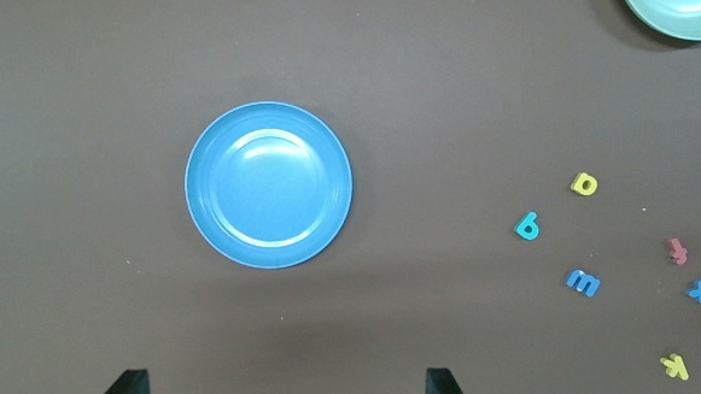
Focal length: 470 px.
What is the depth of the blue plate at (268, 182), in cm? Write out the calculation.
Real size ~ 19.7 cm
Edge pixels: (194, 222), (342, 148)
Size in the image = sqrt((342 - 194)**2 + (222 - 148)**2) = 165 px
Depth = focal length * real size / size in the image = 470 * 19.7 / 165 = 56.1 cm
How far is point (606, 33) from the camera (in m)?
0.551
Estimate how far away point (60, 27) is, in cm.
56.7
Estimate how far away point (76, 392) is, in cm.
60.3
